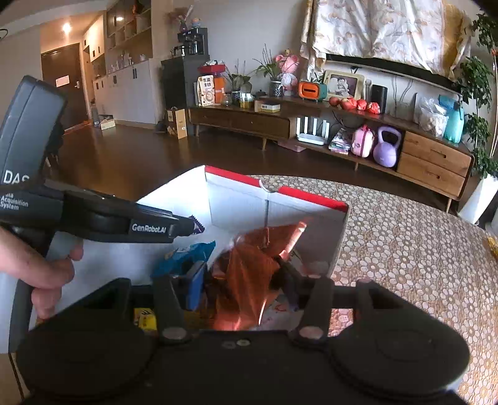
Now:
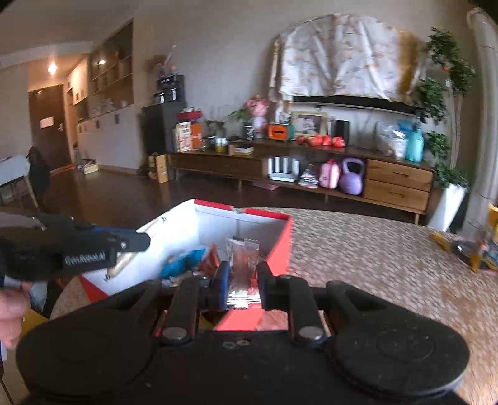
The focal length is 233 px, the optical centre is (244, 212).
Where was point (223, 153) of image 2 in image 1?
[248, 109]
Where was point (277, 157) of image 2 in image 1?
[306, 118]
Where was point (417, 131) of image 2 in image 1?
[459, 110]
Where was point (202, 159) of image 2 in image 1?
[225, 115]
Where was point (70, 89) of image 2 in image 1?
[86, 46]
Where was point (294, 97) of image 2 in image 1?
[328, 55]
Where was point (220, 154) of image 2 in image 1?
[244, 110]
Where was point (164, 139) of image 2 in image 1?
[184, 93]
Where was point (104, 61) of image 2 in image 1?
[121, 16]
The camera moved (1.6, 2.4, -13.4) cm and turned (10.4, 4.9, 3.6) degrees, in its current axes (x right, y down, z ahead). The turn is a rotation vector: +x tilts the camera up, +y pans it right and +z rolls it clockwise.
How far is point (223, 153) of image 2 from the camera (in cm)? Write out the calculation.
In image 1: (248, 109)
Lens distortion: too large to triangulate
Depth by eye ≈ 210.8 cm
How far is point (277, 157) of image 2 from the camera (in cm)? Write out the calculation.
In image 1: (306, 118)
Lens distortion: too large to triangulate
Depth by eye ≈ 192.5 cm
